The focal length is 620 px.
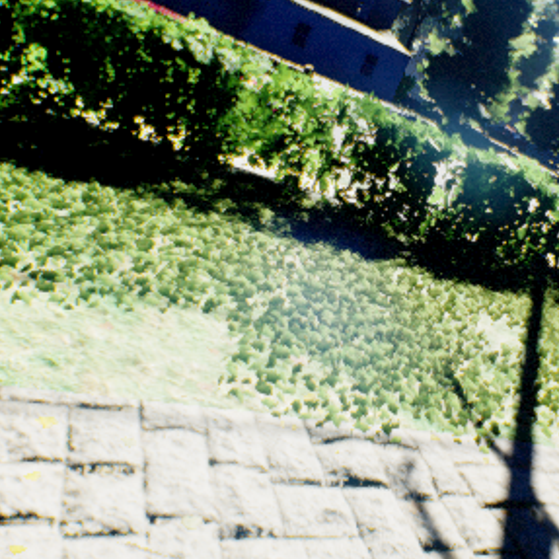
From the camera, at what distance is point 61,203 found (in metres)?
6.29

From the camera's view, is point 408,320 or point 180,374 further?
point 408,320

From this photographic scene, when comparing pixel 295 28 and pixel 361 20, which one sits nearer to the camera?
pixel 295 28

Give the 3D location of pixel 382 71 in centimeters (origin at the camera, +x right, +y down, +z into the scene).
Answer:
(705, -1415, 4055)

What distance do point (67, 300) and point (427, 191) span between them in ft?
20.4

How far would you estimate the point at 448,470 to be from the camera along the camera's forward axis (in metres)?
4.56

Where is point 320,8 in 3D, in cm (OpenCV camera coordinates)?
(274, -1759, 3918)

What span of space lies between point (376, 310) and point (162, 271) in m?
2.24

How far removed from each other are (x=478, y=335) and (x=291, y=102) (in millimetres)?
4033

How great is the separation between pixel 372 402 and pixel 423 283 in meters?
3.54

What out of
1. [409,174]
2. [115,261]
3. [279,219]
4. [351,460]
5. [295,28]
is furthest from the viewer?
[295,28]

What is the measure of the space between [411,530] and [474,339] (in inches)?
142

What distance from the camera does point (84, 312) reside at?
192 inches

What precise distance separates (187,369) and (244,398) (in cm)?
45

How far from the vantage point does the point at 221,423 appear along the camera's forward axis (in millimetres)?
4225

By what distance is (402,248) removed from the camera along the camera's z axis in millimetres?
9290

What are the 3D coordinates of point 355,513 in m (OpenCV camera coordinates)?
(0.49, 1.38, 3.86)

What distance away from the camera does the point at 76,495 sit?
339cm

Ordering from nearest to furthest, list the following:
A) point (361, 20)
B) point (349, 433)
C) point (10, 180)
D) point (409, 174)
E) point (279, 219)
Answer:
1. point (349, 433)
2. point (10, 180)
3. point (279, 219)
4. point (409, 174)
5. point (361, 20)

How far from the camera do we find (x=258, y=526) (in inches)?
139

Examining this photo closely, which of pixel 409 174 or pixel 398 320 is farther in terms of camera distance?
pixel 409 174

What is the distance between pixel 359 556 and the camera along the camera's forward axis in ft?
11.7

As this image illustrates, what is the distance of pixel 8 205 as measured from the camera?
604 cm
